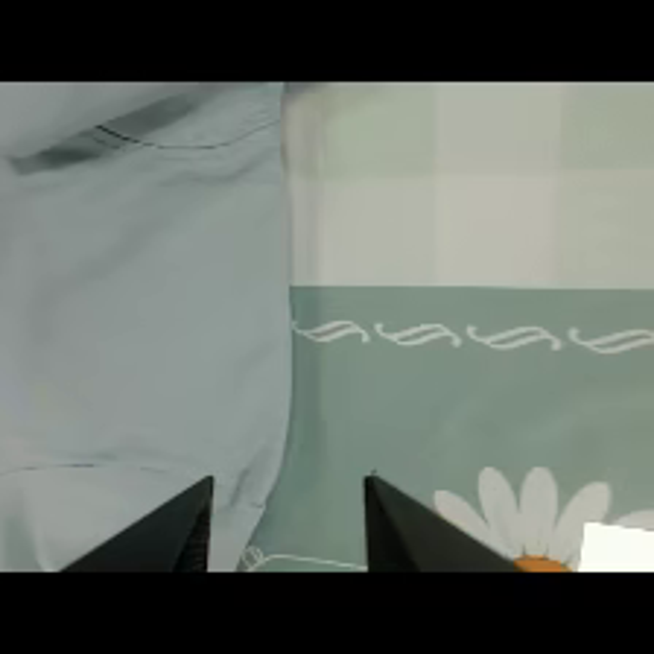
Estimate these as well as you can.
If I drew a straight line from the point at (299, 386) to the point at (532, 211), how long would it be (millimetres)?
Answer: Roughly 116 mm.
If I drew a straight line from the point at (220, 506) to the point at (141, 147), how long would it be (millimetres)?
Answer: Roughly 169 mm.
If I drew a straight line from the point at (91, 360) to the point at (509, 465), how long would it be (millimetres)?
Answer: Roughly 194 mm.
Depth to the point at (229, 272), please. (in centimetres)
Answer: It's 28.0 cm away.
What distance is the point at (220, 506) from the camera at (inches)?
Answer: Close to 12.9 in.
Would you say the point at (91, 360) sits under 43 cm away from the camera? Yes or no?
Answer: Yes
